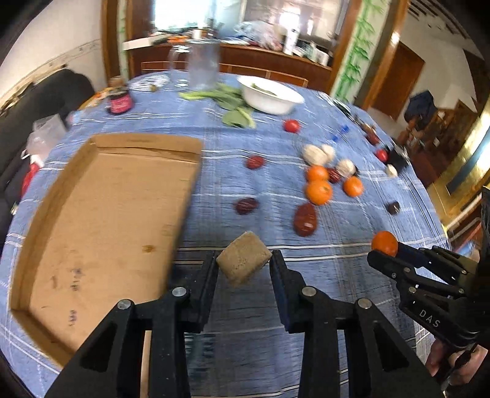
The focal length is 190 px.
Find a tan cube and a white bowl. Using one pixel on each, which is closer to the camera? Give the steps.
Tan cube: at (245, 254), depth ≈ 10.5 cm
White bowl: at (279, 104), depth ≈ 33.9 cm
Compare the depths: 10.5 < 33.9
Answer: tan cube
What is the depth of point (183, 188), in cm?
22.6
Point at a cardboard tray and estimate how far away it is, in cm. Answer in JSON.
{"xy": [101, 239], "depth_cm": 16.6}
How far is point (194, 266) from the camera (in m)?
0.17
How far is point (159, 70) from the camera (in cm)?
81.0
